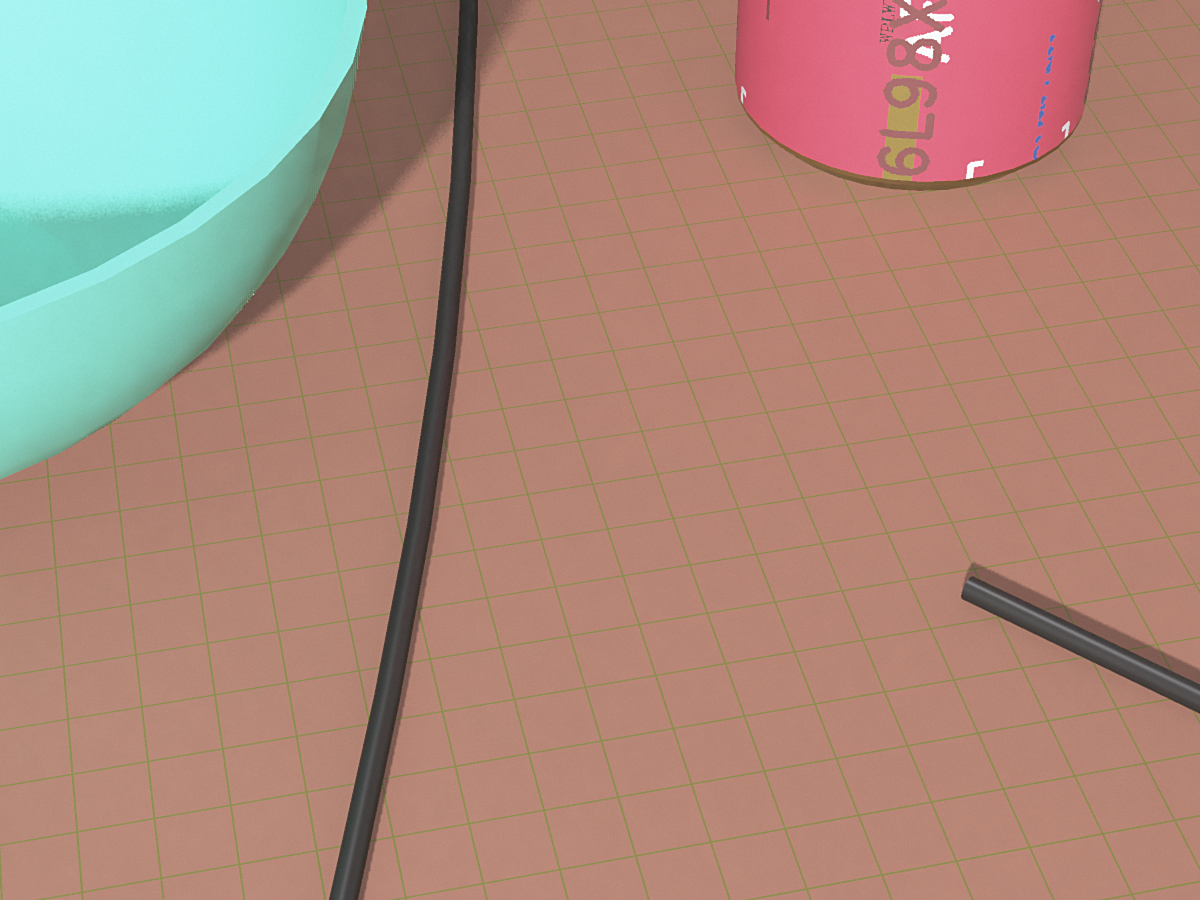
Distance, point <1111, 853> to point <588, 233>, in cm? approximately 15.6 cm
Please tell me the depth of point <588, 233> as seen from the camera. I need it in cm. approximately 42.6 cm
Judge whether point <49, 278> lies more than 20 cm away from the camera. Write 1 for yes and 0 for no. 1
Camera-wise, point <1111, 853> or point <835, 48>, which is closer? point <1111, 853>
